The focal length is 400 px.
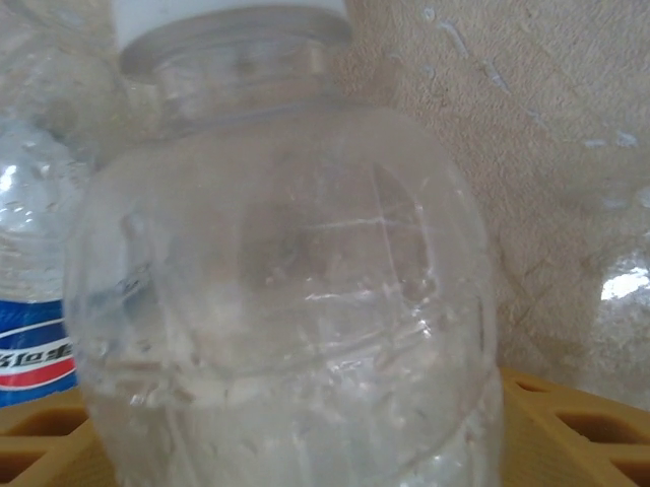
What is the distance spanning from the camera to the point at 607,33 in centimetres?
6.9

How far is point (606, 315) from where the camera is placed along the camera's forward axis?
84 millimetres

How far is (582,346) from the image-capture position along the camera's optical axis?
0.286 feet

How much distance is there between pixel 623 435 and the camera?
0.067 m

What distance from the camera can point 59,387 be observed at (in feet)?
0.324

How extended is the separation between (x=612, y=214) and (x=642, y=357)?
33 mm

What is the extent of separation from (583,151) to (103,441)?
9.9 cm

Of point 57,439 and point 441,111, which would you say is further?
point 441,111

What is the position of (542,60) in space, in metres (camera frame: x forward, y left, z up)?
(0.073, -0.041, 0.033)

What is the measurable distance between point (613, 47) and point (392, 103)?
39mm

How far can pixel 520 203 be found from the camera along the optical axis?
8.2 cm

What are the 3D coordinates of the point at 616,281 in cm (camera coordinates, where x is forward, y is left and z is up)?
(8.1, -6.0, -0.8)

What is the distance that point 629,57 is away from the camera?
0.069 metres

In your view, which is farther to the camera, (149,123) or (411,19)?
(149,123)

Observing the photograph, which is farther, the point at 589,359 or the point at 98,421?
the point at 589,359

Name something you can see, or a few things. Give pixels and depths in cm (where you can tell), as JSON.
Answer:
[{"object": "clear bottle", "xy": [284, 304]}, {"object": "blue-labelled bottle", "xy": [36, 345], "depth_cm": 8.4}]

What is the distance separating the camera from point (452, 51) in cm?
7.7
